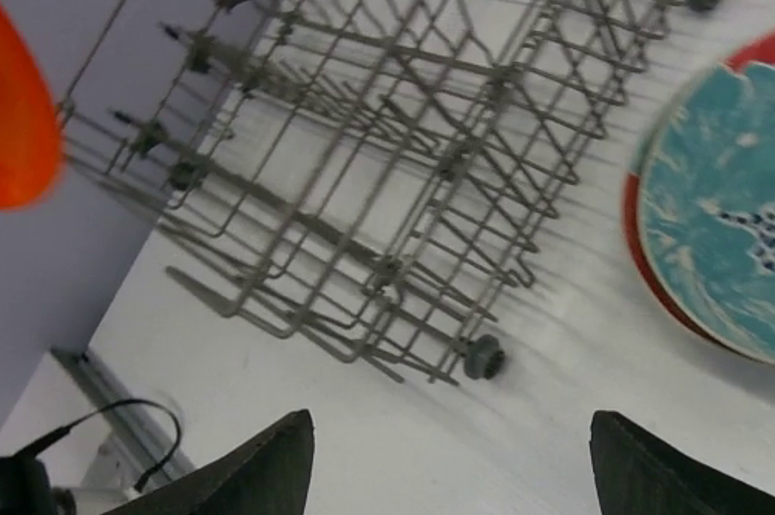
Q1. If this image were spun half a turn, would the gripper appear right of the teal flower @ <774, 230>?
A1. Yes.

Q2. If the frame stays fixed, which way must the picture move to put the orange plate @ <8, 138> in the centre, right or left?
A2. Right.

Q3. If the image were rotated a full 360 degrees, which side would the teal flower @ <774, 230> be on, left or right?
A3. Right.

